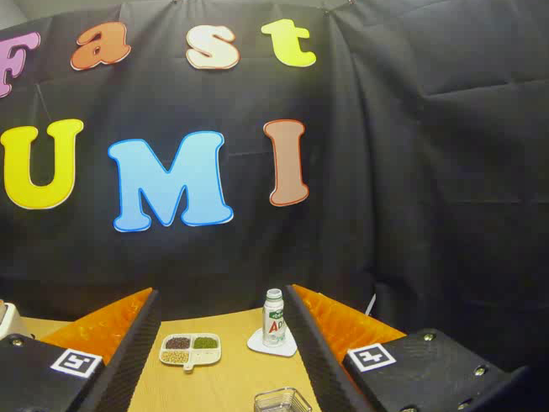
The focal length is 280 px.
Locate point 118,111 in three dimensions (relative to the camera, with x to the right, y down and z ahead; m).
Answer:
(-0.288, -0.204, 0.431)

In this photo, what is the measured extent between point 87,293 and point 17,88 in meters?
0.531

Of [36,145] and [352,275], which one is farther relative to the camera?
[352,275]

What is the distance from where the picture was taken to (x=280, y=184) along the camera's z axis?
1.905 ft

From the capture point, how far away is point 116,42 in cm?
39.4

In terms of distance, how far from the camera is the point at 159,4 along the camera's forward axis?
39.7 centimetres

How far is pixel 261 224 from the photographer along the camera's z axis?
22.66 inches

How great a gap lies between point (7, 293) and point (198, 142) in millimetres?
606

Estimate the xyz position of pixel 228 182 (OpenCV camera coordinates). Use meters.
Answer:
(-0.090, -0.054, 0.534)

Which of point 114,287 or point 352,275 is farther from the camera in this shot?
point 352,275

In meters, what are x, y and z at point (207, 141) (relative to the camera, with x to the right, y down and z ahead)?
(-0.127, -0.142, 0.505)

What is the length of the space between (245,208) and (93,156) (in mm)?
322

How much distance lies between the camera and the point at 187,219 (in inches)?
20.02

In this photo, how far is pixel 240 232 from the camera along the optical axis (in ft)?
1.822

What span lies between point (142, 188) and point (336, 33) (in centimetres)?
63.4

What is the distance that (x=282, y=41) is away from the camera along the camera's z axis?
0.530 meters

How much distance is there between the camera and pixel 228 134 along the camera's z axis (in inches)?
20.54

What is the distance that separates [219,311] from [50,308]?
387 mm

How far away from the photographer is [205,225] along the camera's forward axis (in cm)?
52.4

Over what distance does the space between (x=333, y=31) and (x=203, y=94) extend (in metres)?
0.403
